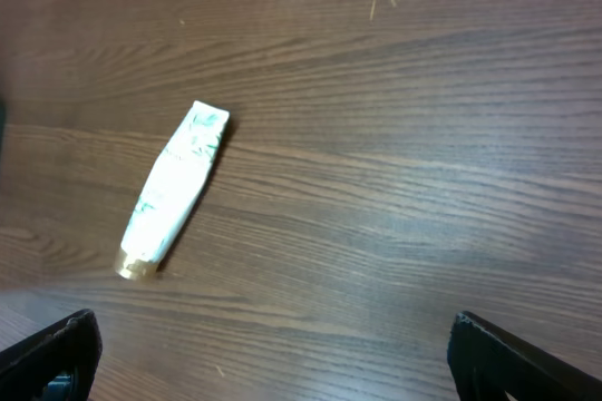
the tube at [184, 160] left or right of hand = left
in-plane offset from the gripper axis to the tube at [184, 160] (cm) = left: 9.8; down: 5.6
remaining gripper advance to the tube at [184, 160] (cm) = 30.7
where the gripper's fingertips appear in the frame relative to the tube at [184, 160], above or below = below
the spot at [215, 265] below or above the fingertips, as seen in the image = above
